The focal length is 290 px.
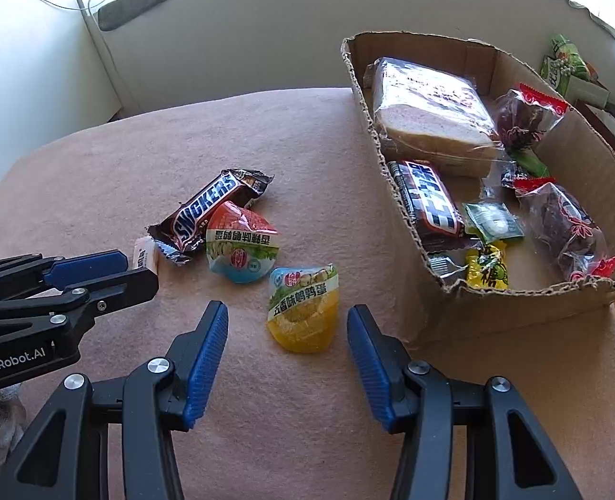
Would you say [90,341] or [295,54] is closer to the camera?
[90,341]

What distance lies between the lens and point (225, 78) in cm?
60.7

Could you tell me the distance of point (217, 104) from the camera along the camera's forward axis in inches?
11.18

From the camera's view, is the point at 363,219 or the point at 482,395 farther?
the point at 363,219

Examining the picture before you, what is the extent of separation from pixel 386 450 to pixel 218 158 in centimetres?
22.8

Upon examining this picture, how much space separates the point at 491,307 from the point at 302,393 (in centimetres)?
8.4

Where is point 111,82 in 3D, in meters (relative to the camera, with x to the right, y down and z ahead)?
(-0.548, -0.473, 0.592)

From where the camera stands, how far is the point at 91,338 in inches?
5.45

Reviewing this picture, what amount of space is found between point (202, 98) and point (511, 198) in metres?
0.732

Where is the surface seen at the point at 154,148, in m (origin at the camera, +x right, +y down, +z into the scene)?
(-0.150, -0.100, 0.249)

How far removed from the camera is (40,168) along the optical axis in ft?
0.928

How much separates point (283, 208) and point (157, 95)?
71.1 centimetres

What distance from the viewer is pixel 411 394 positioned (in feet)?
0.240

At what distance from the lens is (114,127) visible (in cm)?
29.8

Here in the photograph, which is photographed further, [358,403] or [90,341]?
[90,341]

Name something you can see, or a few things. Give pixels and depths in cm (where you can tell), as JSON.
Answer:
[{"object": "cardboard box", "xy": [520, 311], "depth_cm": 8.0}, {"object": "green snack bag", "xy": [569, 57]}, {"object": "pink-white candy", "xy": [144, 259], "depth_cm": 16.7}, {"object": "yellow egg pack", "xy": [304, 311], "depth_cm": 12.6}, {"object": "red-topped egg pack", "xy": [242, 244], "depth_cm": 15.0}, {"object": "cloth-covered table", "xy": [282, 411], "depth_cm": 11.4}]

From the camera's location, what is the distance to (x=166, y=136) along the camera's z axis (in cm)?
26.0

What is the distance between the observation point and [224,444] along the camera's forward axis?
0.344 feet
